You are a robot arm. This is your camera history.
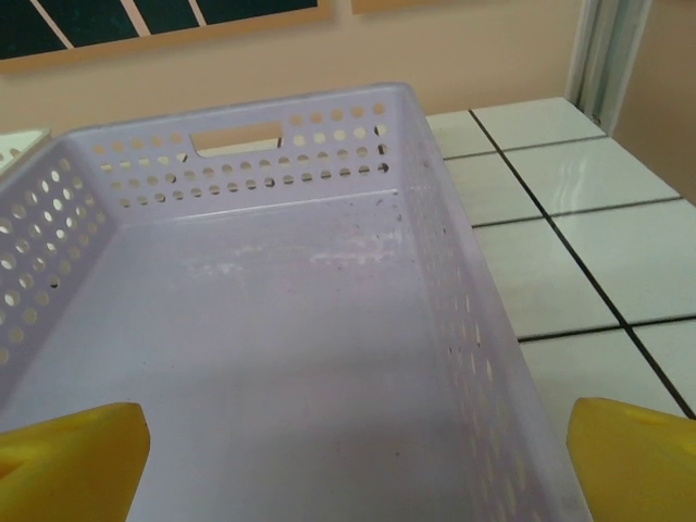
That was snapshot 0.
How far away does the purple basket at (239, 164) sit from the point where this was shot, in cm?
32.8
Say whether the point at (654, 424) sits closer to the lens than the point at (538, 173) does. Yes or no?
yes
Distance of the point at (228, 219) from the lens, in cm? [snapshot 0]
34.1
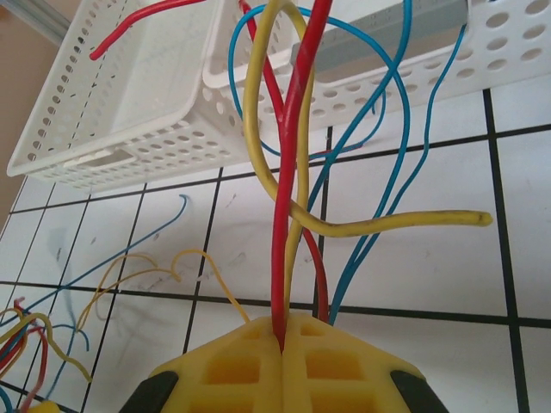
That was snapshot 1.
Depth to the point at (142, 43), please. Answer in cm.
47.1
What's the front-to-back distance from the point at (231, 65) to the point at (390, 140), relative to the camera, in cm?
3.1
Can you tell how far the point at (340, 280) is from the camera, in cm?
19.9
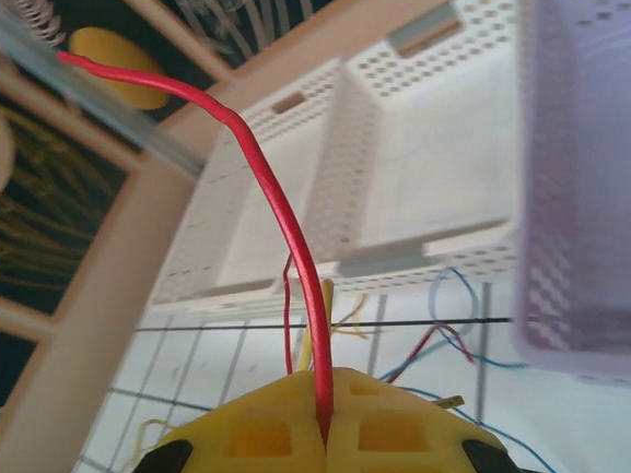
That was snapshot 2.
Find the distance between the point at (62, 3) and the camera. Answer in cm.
67.2
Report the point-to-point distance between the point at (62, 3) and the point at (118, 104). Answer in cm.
20.0
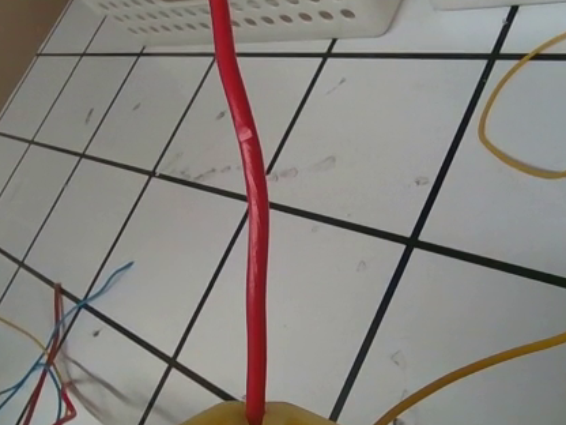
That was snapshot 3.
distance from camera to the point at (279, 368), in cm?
24.8
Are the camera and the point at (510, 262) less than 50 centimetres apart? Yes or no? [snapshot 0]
yes
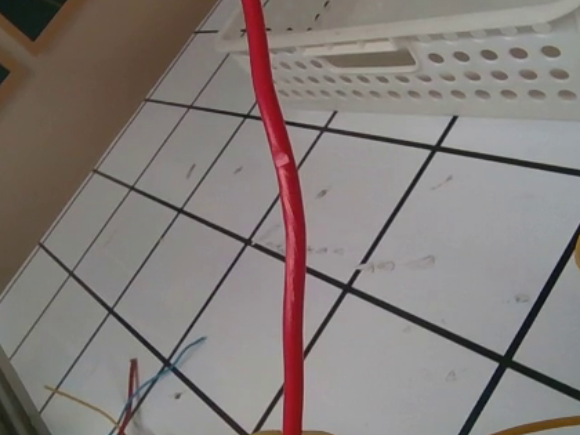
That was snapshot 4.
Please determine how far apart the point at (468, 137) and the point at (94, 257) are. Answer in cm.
35.0
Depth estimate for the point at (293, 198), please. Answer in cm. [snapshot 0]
34.3
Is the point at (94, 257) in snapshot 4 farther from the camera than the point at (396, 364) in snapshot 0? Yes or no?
yes
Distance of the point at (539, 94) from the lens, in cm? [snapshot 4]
28.1
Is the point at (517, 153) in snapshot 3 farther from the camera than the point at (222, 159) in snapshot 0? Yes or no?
no
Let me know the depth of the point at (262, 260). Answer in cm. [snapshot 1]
23.9
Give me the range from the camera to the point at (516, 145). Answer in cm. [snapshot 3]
23.8
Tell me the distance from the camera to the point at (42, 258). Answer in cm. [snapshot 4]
56.9
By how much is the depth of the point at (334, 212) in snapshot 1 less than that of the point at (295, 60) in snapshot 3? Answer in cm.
11.9
